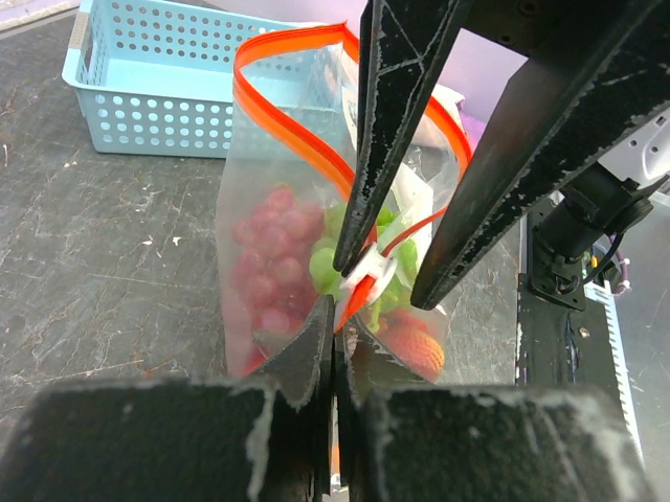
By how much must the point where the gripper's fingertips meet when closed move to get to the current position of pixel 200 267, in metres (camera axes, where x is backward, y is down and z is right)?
(-0.225, -0.004, -0.127)

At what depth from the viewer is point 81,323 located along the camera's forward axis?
0.312m

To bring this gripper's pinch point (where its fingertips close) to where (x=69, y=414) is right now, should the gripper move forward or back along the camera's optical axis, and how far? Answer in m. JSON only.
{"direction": "back", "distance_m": 0.117}

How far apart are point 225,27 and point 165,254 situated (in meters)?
0.346

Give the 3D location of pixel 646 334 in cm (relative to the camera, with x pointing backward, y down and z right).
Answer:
(-48.1, 10.0, 36.3)

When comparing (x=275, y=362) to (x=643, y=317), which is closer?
(x=275, y=362)

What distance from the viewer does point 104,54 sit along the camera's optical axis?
1.651 feet

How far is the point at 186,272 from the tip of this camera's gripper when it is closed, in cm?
25.6

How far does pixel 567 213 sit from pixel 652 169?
10.6cm

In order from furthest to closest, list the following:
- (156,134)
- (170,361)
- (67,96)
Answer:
1. (67,96)
2. (156,134)
3. (170,361)

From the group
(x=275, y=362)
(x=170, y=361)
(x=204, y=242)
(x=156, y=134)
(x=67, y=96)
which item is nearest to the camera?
(x=275, y=362)

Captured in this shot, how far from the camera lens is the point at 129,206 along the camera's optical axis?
0.395 meters

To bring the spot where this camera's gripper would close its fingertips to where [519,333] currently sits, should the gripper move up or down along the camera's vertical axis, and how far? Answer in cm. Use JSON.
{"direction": "down", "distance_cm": 6.8}

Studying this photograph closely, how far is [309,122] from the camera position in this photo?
1.501 ft

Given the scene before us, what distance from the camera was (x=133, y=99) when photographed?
38.5cm

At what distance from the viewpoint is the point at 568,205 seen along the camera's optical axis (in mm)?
478

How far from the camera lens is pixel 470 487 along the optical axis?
2.9 centimetres

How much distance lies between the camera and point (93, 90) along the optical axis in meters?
0.365

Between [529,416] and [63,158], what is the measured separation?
493mm

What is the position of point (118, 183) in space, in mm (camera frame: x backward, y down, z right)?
(-409, -67, -225)

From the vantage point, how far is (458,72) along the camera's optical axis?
0.716 meters

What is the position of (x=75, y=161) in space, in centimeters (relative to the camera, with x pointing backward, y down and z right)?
(-41.2, -9.0, -27.1)

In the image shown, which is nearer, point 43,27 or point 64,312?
point 64,312

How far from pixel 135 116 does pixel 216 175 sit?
97 millimetres

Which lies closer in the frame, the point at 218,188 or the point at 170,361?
the point at 170,361

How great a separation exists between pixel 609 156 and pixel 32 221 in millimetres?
551

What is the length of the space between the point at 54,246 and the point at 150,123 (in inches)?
5.86
